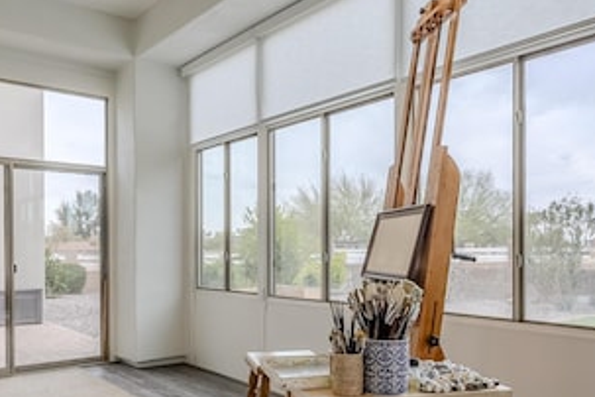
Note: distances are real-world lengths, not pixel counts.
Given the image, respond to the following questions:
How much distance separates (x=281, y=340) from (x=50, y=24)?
145 inches

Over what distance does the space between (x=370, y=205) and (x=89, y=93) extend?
3792 mm

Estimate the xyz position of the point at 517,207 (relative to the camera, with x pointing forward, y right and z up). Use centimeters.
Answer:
(320, 124, -5)

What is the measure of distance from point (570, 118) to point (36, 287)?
17.3 feet

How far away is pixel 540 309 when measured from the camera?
303cm

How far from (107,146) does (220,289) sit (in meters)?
2.11

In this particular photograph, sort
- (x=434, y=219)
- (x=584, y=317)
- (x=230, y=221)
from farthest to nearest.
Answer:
(x=230, y=221)
(x=584, y=317)
(x=434, y=219)

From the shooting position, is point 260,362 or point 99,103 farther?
point 99,103

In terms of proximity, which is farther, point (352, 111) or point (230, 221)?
point (230, 221)

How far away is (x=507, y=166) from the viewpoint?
330cm

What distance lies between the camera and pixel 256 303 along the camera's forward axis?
208 inches

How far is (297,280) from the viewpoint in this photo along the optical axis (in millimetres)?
4992

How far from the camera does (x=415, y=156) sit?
2507 millimetres

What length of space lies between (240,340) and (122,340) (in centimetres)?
161

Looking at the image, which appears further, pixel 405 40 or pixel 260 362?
pixel 405 40

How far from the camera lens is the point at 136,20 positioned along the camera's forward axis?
6.33m

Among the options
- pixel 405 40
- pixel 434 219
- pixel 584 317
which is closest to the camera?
pixel 434 219

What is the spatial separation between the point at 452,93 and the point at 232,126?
265 cm

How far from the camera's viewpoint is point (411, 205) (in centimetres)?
252

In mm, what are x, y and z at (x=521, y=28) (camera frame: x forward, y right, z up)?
(3225, 1244, 930)

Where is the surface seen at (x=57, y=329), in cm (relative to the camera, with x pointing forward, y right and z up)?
(620, -247, -138)

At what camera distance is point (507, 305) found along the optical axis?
10.5 ft

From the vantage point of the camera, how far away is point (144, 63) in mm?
6367
